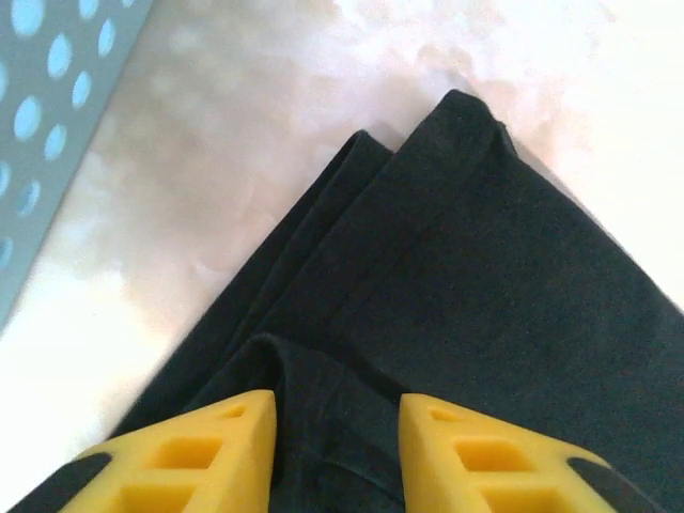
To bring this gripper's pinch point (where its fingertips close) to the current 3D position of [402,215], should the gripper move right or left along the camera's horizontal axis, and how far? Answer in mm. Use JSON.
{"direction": "right", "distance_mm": 21}

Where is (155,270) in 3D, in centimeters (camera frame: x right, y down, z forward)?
(-5.4, 0.3, 12.5)

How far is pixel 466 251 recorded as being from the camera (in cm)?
14.1

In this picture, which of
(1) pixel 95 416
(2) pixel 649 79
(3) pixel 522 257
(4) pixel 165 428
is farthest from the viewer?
(2) pixel 649 79

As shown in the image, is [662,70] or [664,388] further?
[662,70]

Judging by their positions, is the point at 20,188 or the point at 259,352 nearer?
the point at 20,188

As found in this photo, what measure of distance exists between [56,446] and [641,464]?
19.5cm

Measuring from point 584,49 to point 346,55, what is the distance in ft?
0.333

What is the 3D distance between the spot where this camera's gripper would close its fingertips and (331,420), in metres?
0.036

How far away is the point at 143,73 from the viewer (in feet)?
0.421

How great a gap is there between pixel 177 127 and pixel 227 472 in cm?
10.5

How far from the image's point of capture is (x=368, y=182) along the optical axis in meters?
0.136

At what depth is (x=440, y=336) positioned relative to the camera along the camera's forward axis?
0.137 metres

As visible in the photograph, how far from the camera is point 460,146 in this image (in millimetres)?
142

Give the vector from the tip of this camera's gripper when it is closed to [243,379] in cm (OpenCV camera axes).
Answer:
(-2.7, 0.0, 2.7)

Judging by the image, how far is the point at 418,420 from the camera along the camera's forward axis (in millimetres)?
80

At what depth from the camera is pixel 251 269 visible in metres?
0.131

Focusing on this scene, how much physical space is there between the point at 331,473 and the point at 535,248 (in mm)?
101

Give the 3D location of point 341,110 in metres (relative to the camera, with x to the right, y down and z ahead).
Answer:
(0.002, -0.051, 0.143)

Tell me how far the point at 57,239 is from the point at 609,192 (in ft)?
0.645

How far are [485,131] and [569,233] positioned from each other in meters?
0.048

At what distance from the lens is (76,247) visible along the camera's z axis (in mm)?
120

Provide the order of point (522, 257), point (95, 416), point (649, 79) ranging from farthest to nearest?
1. point (649, 79)
2. point (522, 257)
3. point (95, 416)

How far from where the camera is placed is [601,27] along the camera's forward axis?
6.78 inches

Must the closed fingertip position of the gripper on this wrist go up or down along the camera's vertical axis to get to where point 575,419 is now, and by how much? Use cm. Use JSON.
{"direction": "down", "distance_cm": 2.2}

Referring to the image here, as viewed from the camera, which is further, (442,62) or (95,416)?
(442,62)

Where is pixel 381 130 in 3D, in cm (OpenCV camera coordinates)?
(1.6, -4.5, 14.6)
